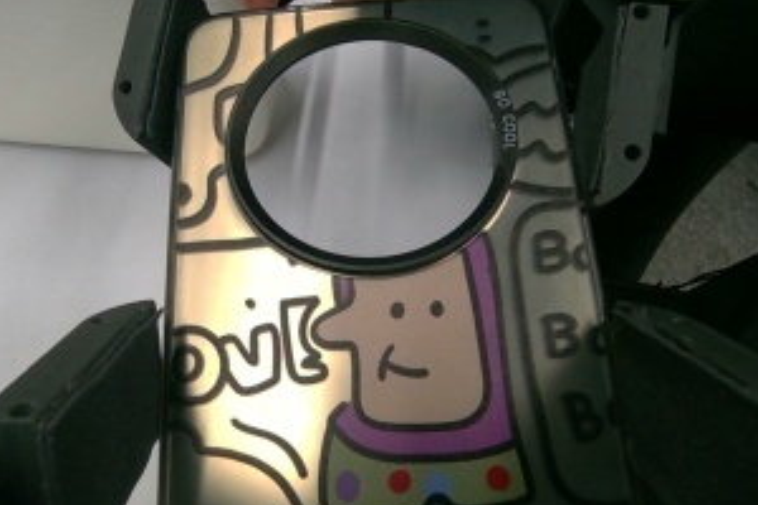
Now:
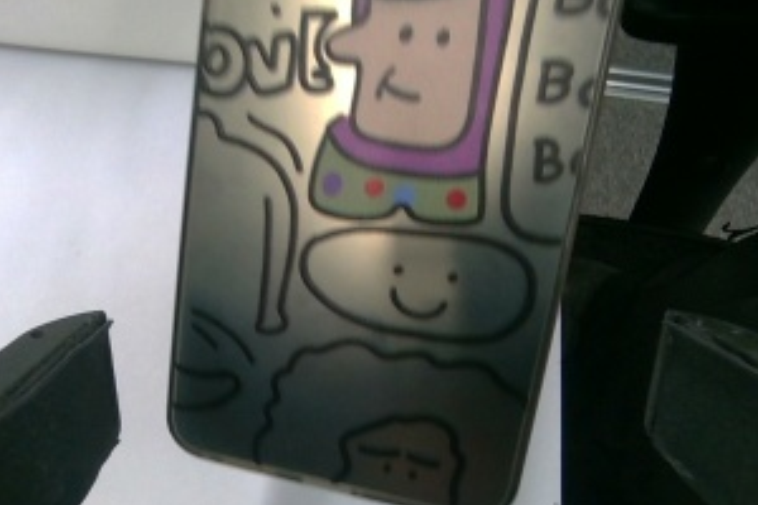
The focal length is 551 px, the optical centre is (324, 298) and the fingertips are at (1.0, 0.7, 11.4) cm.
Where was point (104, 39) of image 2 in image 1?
[38, 131]
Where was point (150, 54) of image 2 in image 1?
[86, 144]
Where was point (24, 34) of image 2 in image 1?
out of view
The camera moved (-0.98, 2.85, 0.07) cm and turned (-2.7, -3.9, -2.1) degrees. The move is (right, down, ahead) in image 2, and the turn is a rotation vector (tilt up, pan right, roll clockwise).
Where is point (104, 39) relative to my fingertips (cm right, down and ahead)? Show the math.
Same point in image 1: (38, 131)
Lens distortion: small
Corrected for the turn = (38, 131) rotated by (2.7, 3.9, 2.1) degrees = (87, 98)
Shift in y = 98 - 39 = 59 px
Pixels from centre = 98 - 298 = -200 px
Depth = (focal length · move down - pixels from centre · move ahead) / shift = (551 · 2.85 - (-200) · 0.07) / 59 = (1570.35 - (-14)) / 59 = 1584.35 / 59 = 26.9 cm
Right of the camera ≈ -10.8 cm
Down from the camera ≈ -12.8 cm
From the fingertips = (right, down, depth) - fingertips = (-10.8, -12.8, 26.9) - (1.0, 0.7, 11.4) = (-11.8, -13.5, 15.5) cm
Between the fingers? no
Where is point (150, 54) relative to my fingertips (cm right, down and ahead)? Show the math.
Same point in image 1: (86, 144)
Lens distortion: small
Corrected for the turn = (86, 144) rotated by (2.7, 3.9, 2.1) degrees = (132, 112)
Shift in y = 112 - 54 = 58 px
Pixels from centre = 112 - 298 = -186 px
Depth = (focal length · move down - pixels from centre · move ahead) / shift = (551 · 2.85 - (-186) · 0.07) / 58 = (1570.35 - (-13.02)) / 58 = 1583.37 / 58 = 27.3 cm
Right of the camera ≈ -8.7 cm
Down from the camera ≈ -12.2 cm
From the fingertips = (right, down, depth) - fingertips = (-8.7, -12.2, 27.3) - (1.0, 0.7, 11.4) = (-9.7, -12.9, 15.9) cm
Between the fingers? no
